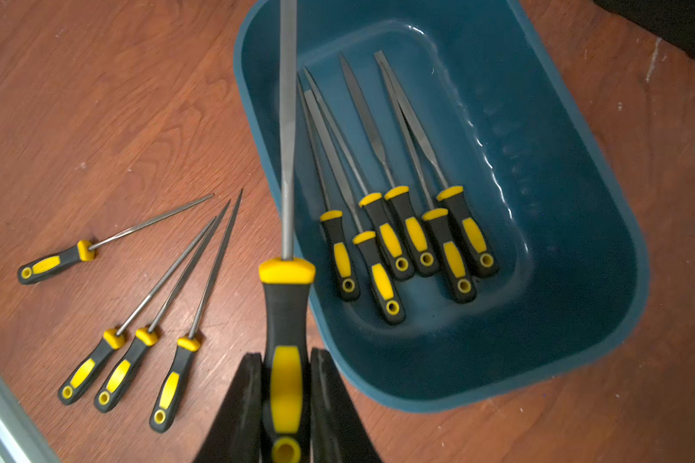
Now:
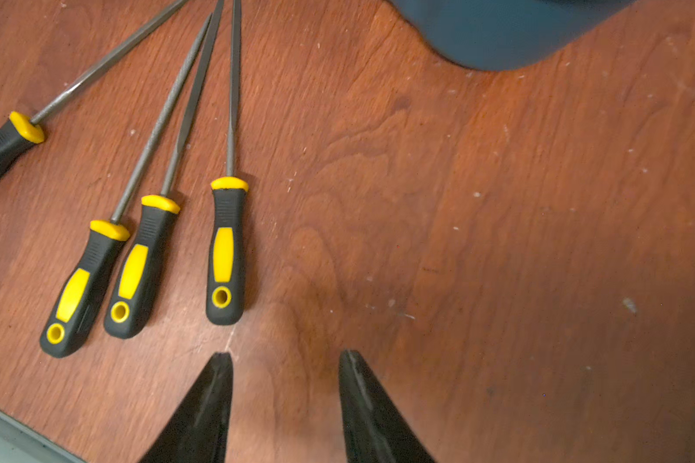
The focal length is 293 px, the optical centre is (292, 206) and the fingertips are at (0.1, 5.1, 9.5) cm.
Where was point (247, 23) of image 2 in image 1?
[235, 233]
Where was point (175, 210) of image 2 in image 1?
[153, 343]
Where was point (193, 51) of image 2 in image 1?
[197, 239]
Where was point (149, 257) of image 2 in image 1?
[130, 370]
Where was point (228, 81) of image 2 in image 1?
[210, 268]
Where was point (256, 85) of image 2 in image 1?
[227, 278]
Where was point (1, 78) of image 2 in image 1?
[80, 204]
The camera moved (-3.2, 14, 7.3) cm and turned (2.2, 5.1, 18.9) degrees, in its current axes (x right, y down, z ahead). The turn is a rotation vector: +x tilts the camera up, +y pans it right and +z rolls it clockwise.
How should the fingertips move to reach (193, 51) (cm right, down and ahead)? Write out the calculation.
Same point in image 1: (197, 239)
Lens distortion: small
Corrected for the turn = (197, 239) rotated by (-2.2, -5.1, -18.9) degrees = (185, 286)
Disparity in y = 286 − 51 = 235 px
Pixels from centre = 286 − 206 = 80 px
Depth = (focal length × move down − pixels from centre × move ahead) / disparity = (293 × 14 − 80 × 7.3) / 235 = (4102 − 584) / 235 = 3518 / 235 = 15.0 cm
Right of the camera ≈ -5.1 cm
Down from the camera ≈ -7.4 cm
From the fingertips = (right, down, depth) − fingertips = (-5.1, -7.4, 15.0) − (0.1, 5.1, 9.5) = (-5.2, -12.5, 5.5) cm
Would the fingertips close on that exact spot? no
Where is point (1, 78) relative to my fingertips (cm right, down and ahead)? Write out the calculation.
Same point in image 1: (80, 204)
Lens distortion: small
Corrected for the turn = (80, 204) rotated by (-2.2, -5.1, -18.9) degrees = (50, 294)
Disparity in y = 294 − 78 = 216 px
Pixels from centre = 294 − 206 = 88 px
Depth = (focal length × move down − pixels from centre × move ahead) / disparity = (293 × 14 − 88 × 7.3) / 216 = (4102 − 642.4) / 216 = 3459.6 / 216 = 16.0 cm
Right of the camera ≈ -15.9 cm
Down from the camera ≈ -6.6 cm
From the fingertips = (right, down, depth) − fingertips = (-15.9, -6.6, 16.0) − (0.1, 5.1, 9.5) = (-16.0, -11.7, 6.5) cm
Would the fingertips close on that exact spot? no
